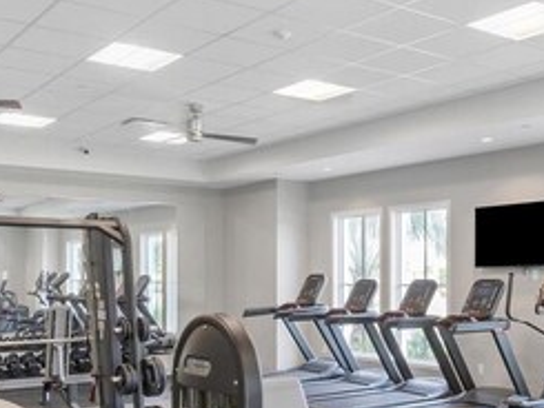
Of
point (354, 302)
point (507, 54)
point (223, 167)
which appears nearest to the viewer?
point (507, 54)

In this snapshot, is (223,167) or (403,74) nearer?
(403,74)

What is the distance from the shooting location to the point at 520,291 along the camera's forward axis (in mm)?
8040

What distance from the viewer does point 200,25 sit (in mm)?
5362

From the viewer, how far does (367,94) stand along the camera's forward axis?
7285 millimetres

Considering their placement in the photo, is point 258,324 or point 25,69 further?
point 258,324

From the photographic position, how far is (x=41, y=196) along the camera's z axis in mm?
11205

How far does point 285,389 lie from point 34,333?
824cm

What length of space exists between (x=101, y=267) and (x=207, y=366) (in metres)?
3.21

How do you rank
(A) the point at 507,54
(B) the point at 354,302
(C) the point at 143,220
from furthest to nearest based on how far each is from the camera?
(C) the point at 143,220, (B) the point at 354,302, (A) the point at 507,54

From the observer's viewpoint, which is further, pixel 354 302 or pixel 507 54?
pixel 354 302

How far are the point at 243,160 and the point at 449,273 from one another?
10.6 ft

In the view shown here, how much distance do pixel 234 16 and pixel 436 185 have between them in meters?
4.67

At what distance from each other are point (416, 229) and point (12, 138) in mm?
4906

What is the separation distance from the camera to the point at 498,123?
7.03 meters

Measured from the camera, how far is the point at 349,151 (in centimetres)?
875

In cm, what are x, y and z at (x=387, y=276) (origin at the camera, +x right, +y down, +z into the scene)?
(146, 92, 984)

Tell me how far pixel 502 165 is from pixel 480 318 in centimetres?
208

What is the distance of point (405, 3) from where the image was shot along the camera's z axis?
4901 millimetres

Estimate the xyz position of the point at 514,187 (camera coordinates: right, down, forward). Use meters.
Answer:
(2.55, -0.17, 8.21)

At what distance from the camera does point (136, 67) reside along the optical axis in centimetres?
640

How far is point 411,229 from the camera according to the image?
31.7ft

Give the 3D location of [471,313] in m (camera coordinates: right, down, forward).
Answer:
(1.83, 1.01, 7.06)
